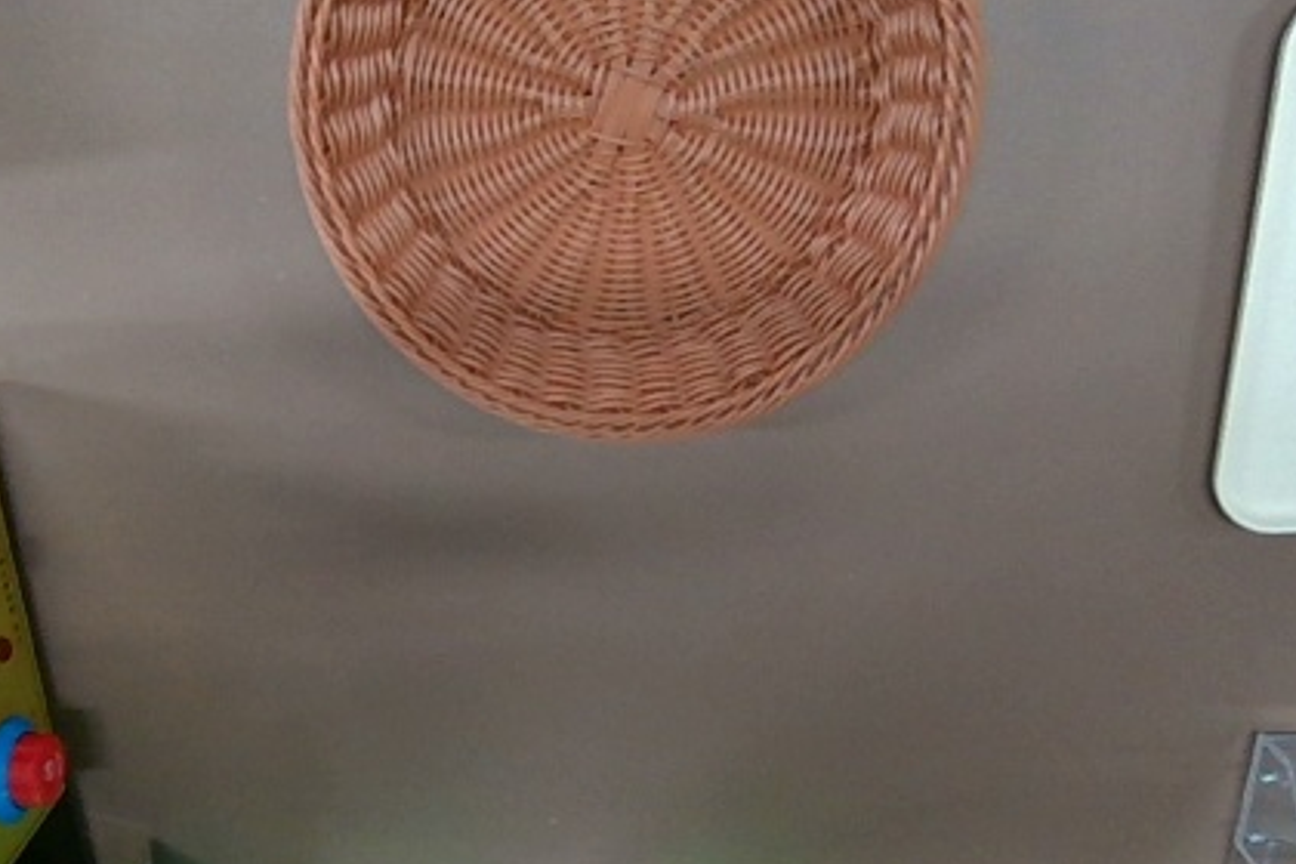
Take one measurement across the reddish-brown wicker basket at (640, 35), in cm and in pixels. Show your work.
True size ≈ 28.9 cm
Opposite edges: (294, 104), (976, 104)
Size in the image = 976 - 294 = 682 px
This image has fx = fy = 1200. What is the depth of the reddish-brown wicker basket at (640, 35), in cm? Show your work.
Depth = focal length · true size / size in the image = 1200 · 28.9 / 682 = 50.9 cm
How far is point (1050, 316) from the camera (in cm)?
58.6
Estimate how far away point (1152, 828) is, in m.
0.701
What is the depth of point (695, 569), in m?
0.655
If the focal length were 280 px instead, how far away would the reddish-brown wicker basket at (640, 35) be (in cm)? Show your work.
Depth = focal length · true size / size in the image = 280 · 28.9 / 682 = 11.9 cm
